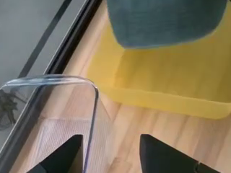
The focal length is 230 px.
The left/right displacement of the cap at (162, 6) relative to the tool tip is 2.7 inches to the right.
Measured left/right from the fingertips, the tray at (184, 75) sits 4.8 inches to the right.
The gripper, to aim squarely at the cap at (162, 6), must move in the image up.
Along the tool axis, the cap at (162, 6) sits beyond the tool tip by 7.3 inches.
